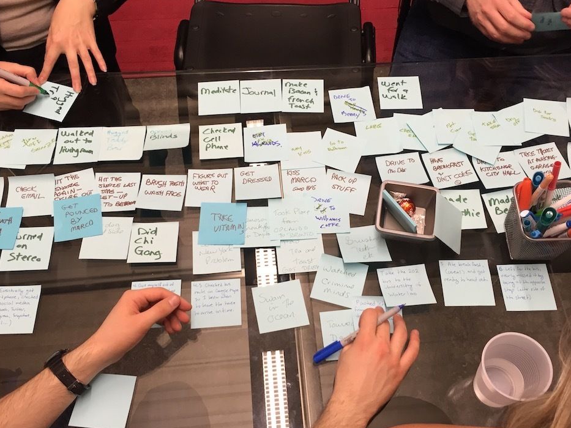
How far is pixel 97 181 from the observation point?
41.8 inches

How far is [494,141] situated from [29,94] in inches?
42.7

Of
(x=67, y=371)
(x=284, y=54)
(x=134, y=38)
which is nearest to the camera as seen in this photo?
(x=67, y=371)

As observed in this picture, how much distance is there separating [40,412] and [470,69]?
1229 mm

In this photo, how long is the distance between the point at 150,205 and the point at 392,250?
524 millimetres

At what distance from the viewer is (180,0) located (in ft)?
7.85

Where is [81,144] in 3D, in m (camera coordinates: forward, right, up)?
(1.11, -0.48, 0.16)

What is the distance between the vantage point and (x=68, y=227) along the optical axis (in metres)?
1.00

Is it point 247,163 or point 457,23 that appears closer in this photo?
point 247,163

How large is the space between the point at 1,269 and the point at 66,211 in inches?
6.5

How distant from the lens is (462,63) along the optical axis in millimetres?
1246

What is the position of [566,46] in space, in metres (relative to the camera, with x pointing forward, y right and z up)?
(1.29, 0.77, 0.46)

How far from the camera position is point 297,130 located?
1129 mm

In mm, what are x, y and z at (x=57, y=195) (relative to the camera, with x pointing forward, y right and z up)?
(1043, -499, 41)

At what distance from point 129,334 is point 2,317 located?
0.29 m

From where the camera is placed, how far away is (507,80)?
3.98 feet

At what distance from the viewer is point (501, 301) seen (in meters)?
0.92

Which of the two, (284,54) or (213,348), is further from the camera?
(284,54)

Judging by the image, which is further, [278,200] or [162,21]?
[162,21]

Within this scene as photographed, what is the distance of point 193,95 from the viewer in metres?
1.19

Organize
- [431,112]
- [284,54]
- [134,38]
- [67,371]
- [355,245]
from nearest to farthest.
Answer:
[67,371]
[355,245]
[431,112]
[284,54]
[134,38]

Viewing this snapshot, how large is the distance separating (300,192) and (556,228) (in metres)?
0.50

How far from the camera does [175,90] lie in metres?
1.20
